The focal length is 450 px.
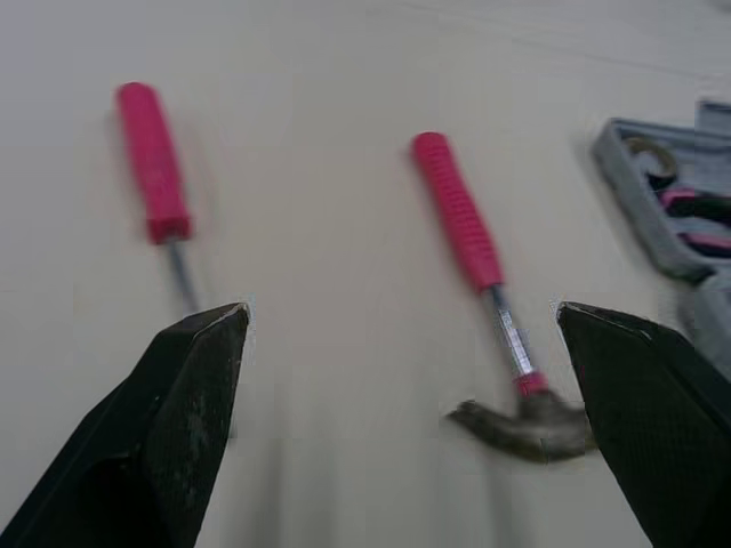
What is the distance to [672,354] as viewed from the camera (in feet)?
0.225

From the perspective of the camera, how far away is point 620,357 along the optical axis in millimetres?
79

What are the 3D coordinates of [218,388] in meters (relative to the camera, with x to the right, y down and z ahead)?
(-0.027, 0.021, 0.082)

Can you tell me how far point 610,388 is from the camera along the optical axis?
0.082 m

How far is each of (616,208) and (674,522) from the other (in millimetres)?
238

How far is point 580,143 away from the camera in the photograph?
0.297m

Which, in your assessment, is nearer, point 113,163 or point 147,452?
point 147,452

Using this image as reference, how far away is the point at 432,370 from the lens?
18.5cm

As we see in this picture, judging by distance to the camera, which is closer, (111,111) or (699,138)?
(111,111)

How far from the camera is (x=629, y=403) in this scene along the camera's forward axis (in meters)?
0.076

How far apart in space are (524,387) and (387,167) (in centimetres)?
13.1

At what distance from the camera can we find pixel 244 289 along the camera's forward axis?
7.13 inches

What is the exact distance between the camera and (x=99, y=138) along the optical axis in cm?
20.4

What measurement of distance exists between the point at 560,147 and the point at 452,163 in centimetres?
9.5

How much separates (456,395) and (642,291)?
0.411 feet

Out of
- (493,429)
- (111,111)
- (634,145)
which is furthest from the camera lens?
(634,145)

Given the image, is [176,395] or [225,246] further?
[225,246]

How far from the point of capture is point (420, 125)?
0.879 feet

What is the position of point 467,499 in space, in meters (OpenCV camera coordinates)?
(0.037, 0.082, 0.163)

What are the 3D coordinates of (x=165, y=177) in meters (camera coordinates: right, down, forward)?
(-0.083, -0.041, 0.182)

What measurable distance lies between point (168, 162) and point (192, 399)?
14.6 cm

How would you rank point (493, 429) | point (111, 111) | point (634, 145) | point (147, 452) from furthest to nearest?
point (634, 145)
point (111, 111)
point (493, 429)
point (147, 452)

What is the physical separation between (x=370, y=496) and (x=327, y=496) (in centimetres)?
1.5
